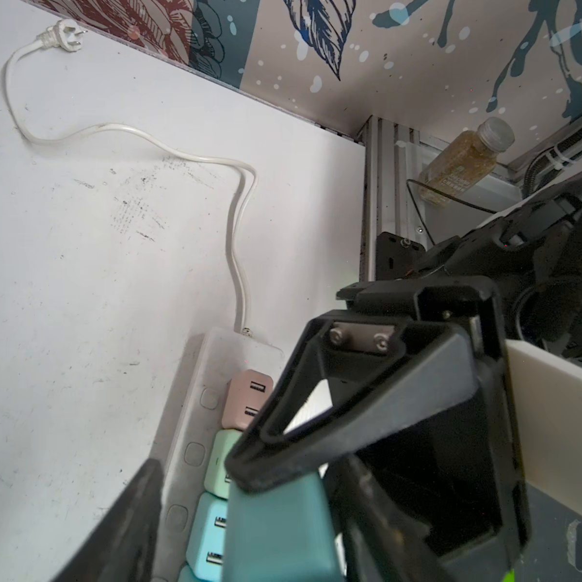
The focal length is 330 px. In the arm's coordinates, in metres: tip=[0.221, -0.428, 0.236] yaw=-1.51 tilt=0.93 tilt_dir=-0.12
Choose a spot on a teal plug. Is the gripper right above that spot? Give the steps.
Teal plug: pixel (281, 534)
Spot straight below the gripper: (246, 472)
Error right in the image ≈ 0.002 m
Error up in the image ≈ -0.010 m
Image right, in the arm's axes = (cos(yaw), sin(yaw)) = (cos(-1.51), sin(-1.51)) = (0.061, -0.998)
Image up, in the arm's axes = (-sin(yaw), cos(yaw)) = (0.998, 0.061)
Move = error right × image right + error up × image up = 0.002 × (0.061, -0.998) + (-0.010) × (0.998, 0.061) = (-0.010, -0.003) m
Goal = tip + move = (0.221, -0.428) + (-0.010, -0.003) = (0.211, -0.431) m
Length of the move = √((-0.010)² + (-0.003)²) = 0.010 m
Lined up (within 0.02 m)? 0.010 < 0.02, so yes
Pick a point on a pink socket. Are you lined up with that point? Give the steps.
Pink socket: pixel (252, 384)
Spot straight below the gripper: (246, 472)
Error right in the image ≈ 0.042 m
Error up in the image ≈ 0.048 m
Image right, in the arm's axes = (cos(yaw), sin(yaw)) = (cos(-1.51), sin(-1.51)) = (0.061, -0.998)
Image up, in the arm's axes = (-sin(yaw), cos(yaw)) = (0.998, 0.061)
Move = error right × image right + error up × image up = 0.042 × (0.061, -0.998) + 0.048 × (0.998, 0.061) = (0.050, -0.039) m
Goal = tip + move = (0.221, -0.428) + (0.050, -0.039) = (0.271, -0.467) m
Length of the move = √(0.050² + (-0.039)²) = 0.063 m
Lined up (within 0.02 m)? 0.063 ≥ 0.02, so no
